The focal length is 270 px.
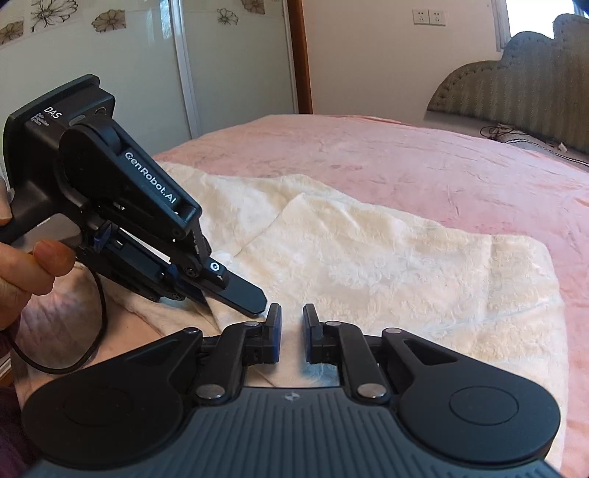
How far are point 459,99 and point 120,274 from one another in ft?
4.900

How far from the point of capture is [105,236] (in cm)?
12.7

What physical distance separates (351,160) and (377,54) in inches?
49.83

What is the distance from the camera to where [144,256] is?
6.36 inches

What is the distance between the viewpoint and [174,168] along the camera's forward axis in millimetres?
371

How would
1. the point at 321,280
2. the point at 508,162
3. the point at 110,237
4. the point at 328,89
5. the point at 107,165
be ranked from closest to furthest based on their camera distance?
the point at 107,165 → the point at 110,237 → the point at 321,280 → the point at 508,162 → the point at 328,89

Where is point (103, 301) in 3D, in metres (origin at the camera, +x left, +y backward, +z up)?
(0.156, -0.184, -0.044)

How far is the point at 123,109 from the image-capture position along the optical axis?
0.752 m

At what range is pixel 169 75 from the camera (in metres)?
0.853

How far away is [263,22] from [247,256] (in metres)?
1.568

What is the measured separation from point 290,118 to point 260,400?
0.779 meters

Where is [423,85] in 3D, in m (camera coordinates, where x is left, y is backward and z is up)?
(-0.677, -1.146, 0.850)

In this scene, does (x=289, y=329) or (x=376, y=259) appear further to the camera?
(x=376, y=259)

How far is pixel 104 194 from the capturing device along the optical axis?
0.337 feet

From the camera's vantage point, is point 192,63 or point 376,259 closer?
point 376,259

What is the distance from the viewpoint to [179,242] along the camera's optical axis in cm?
12.3

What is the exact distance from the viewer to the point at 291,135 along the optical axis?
0.568 meters

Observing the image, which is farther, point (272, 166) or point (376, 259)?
point (272, 166)

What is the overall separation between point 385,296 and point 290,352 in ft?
0.257

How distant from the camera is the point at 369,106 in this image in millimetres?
1399

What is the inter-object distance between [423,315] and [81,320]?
254mm

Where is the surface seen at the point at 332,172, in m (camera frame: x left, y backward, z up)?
(-0.056, -0.383, 0.108)

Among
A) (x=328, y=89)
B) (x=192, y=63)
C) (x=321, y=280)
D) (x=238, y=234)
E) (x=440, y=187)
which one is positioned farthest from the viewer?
(x=328, y=89)
